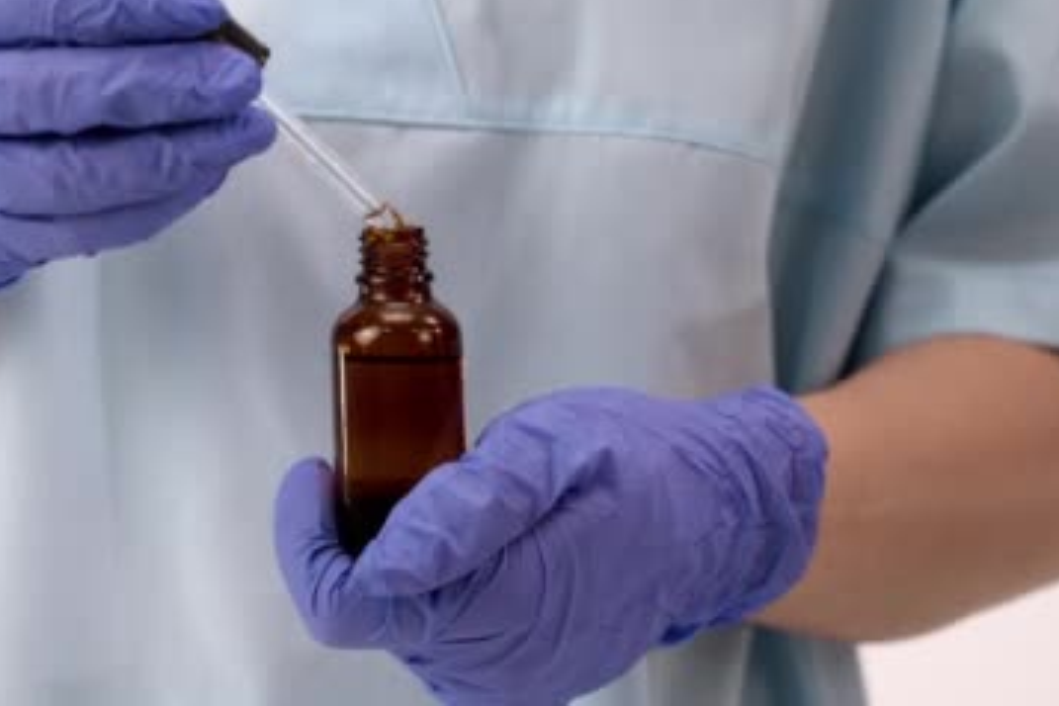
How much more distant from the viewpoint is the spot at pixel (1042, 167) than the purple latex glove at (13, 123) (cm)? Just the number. 16.1
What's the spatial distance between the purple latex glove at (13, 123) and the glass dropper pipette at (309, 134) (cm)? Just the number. 10.0
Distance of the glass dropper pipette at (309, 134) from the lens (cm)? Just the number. 96.4
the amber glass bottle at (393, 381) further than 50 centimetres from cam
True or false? True
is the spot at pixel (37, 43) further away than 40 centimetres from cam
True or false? True
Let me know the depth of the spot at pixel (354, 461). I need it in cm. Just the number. 92.1
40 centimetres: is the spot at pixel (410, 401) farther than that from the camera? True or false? True
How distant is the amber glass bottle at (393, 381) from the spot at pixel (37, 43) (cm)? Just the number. 13.1
